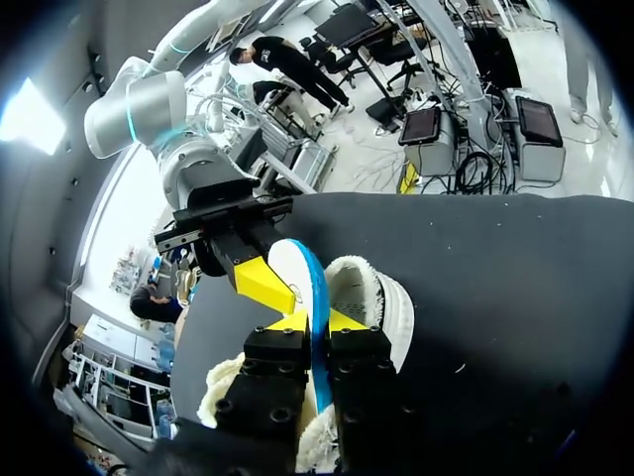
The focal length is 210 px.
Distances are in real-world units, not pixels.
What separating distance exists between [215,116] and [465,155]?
4.669 feet

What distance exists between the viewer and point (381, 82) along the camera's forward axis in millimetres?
1885

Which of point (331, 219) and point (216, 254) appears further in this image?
point (331, 219)

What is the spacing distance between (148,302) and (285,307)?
10.902 ft

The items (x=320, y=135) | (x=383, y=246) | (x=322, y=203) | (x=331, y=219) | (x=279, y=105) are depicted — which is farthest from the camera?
(x=320, y=135)

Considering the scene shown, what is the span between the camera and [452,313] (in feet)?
0.379

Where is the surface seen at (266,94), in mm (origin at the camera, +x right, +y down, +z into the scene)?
(-579, -1542, 1912)

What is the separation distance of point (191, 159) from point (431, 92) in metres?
1.104

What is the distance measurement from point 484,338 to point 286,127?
2.366 m

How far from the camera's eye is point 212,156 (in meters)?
0.214

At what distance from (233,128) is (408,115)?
1.558 meters

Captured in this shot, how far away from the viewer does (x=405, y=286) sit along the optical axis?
0.497 ft

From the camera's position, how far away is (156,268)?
3221 mm

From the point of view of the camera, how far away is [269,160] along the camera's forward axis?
1.356 m

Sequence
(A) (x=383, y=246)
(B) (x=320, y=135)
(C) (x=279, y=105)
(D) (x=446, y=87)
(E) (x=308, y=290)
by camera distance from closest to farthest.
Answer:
(E) (x=308, y=290) < (A) (x=383, y=246) < (D) (x=446, y=87) < (C) (x=279, y=105) < (B) (x=320, y=135)

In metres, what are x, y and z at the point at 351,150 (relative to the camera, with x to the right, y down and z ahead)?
(0.292, -0.758, 1.792)

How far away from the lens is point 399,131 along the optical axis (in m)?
1.454

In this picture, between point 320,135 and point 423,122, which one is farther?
point 320,135

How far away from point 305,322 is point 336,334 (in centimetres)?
1.6

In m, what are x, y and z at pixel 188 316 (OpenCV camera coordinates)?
(-0.382, 0.244, 0.493)

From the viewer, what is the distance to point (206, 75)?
0.899 meters

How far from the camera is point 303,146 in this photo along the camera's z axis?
1685mm
